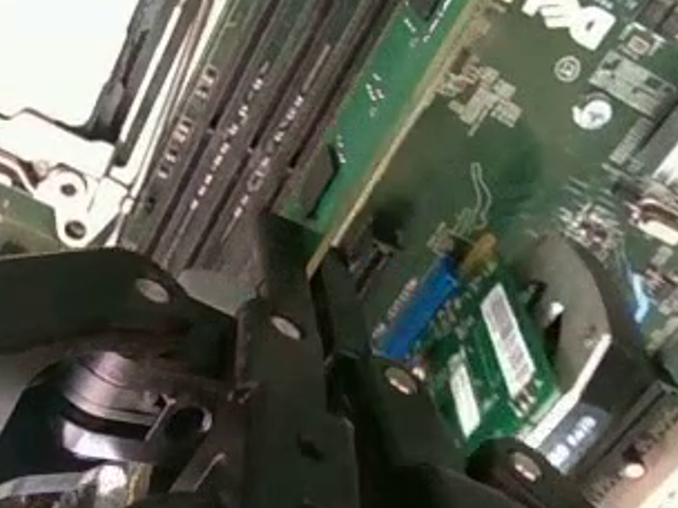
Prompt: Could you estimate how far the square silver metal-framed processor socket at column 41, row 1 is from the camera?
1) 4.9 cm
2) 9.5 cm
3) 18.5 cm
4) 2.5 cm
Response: 3

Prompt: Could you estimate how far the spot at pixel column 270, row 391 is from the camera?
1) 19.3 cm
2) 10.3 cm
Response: 2

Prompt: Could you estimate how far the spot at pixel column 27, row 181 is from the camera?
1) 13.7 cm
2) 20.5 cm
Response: 2

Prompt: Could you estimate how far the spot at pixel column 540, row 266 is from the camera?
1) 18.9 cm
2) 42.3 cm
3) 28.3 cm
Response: 1

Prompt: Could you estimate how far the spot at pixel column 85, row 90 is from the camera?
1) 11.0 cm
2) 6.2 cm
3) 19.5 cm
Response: 3

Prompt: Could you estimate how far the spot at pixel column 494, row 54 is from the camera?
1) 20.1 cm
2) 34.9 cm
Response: 1

